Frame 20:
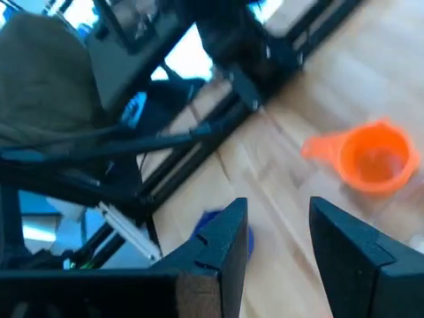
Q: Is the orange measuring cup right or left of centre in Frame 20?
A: right
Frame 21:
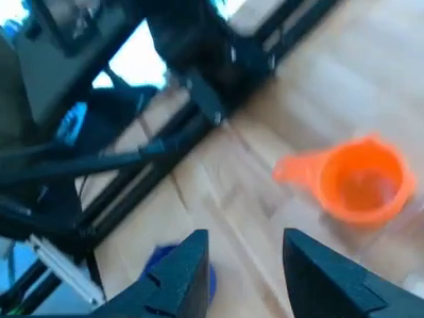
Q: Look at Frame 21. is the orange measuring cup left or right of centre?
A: right
